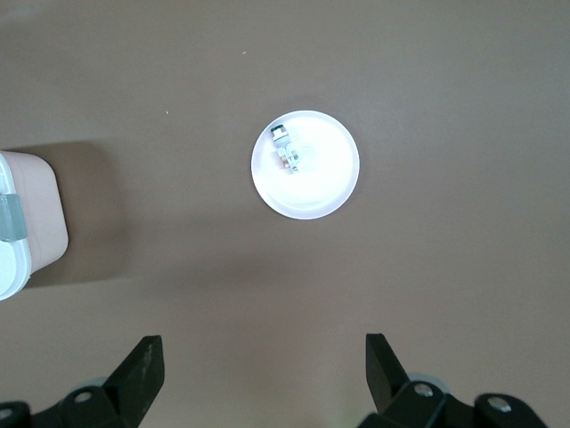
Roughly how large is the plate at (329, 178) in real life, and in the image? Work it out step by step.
True span ≈ 18.6 cm
Opposite edges: (305, 111), (305, 219)
Apparent span = 219 - 111 = 108 px
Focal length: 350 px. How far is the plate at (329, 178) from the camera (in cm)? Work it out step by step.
Depth = focal length × true span / apparent span = 350 × 18.6 / 108 = 60.3 cm
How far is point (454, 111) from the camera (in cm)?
58.5
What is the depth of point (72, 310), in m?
0.655
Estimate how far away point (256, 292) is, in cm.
64.1
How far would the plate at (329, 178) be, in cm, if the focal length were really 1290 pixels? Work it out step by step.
Depth = focal length × true span / apparent span = 1290 × 18.6 / 108 = 222.2 cm
